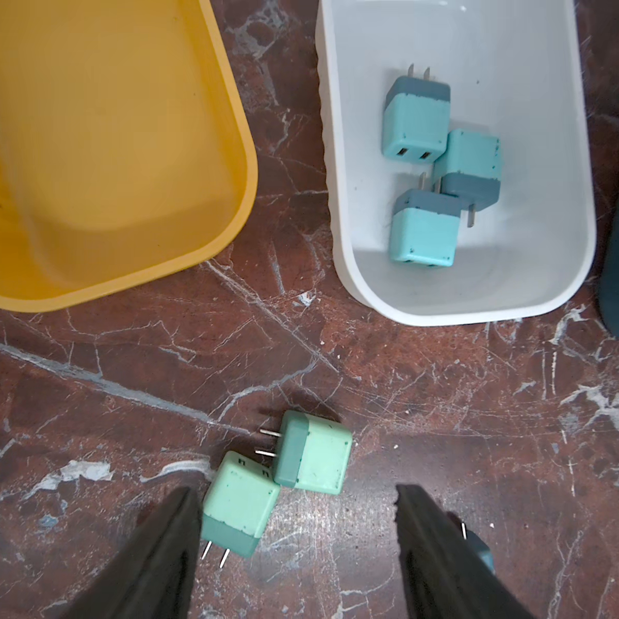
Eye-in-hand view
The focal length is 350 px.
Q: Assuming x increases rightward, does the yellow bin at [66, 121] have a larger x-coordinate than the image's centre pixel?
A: No
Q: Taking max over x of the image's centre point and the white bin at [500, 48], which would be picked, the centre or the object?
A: The object
